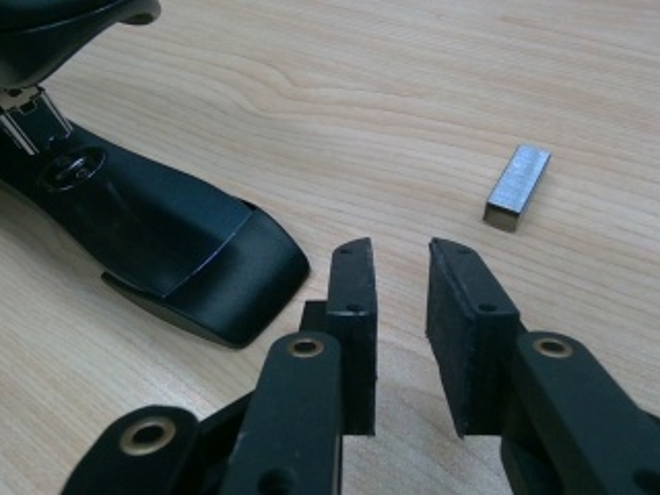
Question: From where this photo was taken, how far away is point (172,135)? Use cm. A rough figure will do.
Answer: approx. 22 centimetres

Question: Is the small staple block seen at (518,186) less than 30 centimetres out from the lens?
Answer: yep

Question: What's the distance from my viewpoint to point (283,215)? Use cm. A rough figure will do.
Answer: approx. 18 centimetres

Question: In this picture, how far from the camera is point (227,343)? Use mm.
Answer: approx. 140 millimetres

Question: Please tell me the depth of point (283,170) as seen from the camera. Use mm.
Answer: approx. 194 millimetres

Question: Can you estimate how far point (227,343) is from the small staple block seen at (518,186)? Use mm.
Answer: approx. 113 millimetres

